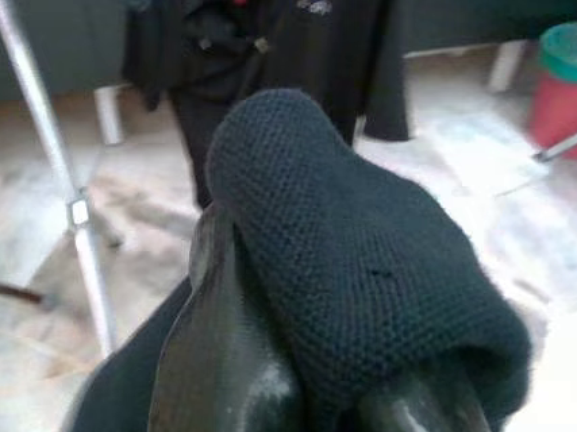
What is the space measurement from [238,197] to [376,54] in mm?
587

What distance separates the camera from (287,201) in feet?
0.213

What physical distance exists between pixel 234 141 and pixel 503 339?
0.041 metres

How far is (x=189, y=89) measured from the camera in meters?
0.779

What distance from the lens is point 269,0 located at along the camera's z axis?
2.100ft

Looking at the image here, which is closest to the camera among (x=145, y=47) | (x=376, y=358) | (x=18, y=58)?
(x=376, y=358)

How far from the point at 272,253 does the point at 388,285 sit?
1.3 cm

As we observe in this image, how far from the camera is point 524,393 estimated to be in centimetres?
7.9

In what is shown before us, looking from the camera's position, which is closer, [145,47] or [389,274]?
[389,274]

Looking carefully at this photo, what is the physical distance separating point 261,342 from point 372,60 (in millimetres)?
605

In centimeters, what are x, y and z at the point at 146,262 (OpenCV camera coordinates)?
(-29.2, 9.4, 111.0)

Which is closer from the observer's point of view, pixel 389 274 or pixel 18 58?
pixel 389 274

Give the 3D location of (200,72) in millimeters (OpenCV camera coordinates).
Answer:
(-123, -201, 745)

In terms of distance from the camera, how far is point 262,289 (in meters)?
0.065

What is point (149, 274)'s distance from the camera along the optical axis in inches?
42.78

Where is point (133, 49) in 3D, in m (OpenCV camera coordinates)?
(-0.236, -0.253, 0.801)

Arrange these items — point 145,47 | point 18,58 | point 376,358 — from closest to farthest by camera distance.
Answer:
1. point 376,358
2. point 18,58
3. point 145,47

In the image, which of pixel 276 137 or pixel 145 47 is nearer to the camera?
pixel 276 137

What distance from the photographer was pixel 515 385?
74 mm

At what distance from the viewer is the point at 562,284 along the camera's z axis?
3.667 ft

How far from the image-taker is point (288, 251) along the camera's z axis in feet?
0.203

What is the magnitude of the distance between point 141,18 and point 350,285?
77.5 centimetres

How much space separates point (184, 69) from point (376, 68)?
280 millimetres
